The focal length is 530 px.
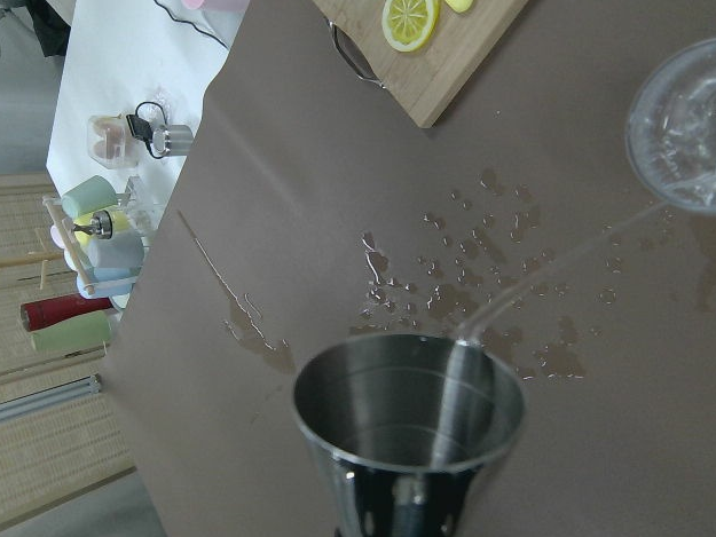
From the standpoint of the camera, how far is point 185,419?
0.970 m

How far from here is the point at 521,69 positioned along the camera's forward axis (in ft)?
1.425

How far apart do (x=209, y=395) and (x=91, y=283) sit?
1.120ft

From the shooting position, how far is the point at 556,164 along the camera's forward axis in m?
0.429

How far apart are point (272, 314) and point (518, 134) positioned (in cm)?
41.8

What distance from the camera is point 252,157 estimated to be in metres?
0.698

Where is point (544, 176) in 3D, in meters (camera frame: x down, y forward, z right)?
(-0.075, 0.438, 0.153)

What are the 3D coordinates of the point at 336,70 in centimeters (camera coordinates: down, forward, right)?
(-21.3, 57.2, -2.3)

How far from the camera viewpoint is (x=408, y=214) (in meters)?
0.540

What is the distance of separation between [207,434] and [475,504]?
2.550 ft

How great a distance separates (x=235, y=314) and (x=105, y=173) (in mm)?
692

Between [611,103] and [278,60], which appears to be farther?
[278,60]

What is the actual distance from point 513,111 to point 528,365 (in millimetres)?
222

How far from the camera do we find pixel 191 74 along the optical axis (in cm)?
94.5

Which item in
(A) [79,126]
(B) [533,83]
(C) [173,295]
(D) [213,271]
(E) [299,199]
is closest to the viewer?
(B) [533,83]

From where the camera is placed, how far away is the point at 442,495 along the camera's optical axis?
0.716ft

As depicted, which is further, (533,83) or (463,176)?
(463,176)

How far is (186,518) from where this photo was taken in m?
1.047

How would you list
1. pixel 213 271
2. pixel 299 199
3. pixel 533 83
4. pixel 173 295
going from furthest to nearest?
1. pixel 173 295
2. pixel 213 271
3. pixel 299 199
4. pixel 533 83

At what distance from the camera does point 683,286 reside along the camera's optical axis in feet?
1.254

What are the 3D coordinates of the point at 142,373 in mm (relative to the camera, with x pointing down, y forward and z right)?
(212, 1069, -433)

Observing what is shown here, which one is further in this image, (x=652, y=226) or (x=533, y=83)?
(x=533, y=83)

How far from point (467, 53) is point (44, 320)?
106.9cm
